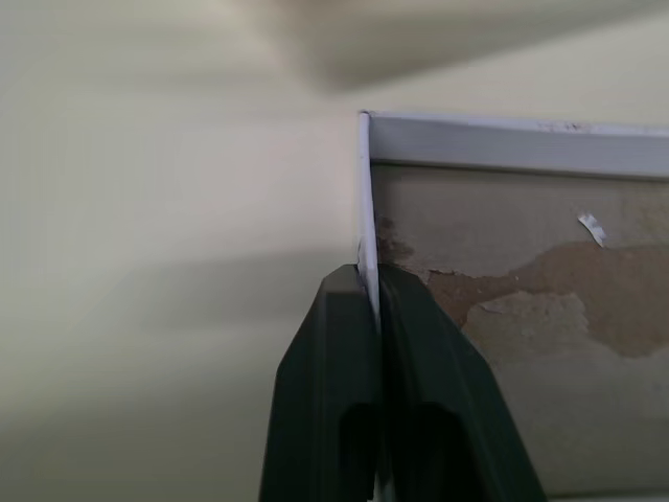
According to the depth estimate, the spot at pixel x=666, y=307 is 113mm from the camera.
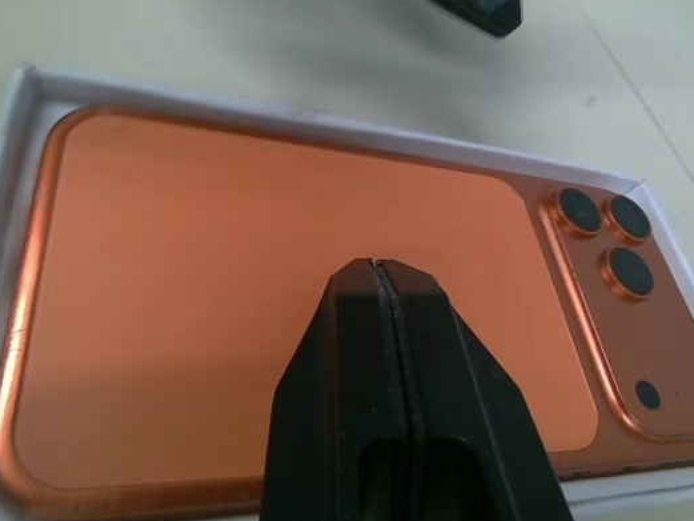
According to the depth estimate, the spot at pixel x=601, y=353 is 136mm from the camera.
